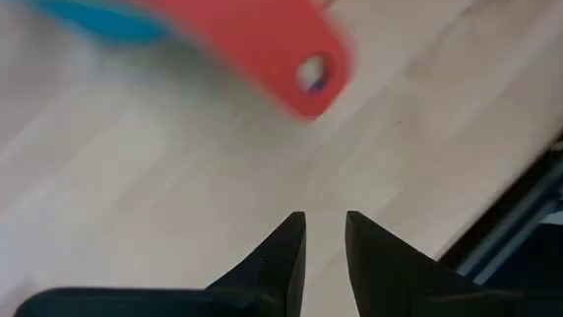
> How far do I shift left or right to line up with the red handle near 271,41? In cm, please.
1.8 to the left
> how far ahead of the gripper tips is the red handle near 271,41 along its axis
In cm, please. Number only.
1.9
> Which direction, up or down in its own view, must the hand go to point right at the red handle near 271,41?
up
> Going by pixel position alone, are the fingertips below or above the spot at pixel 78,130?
below
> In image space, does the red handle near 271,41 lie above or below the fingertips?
above
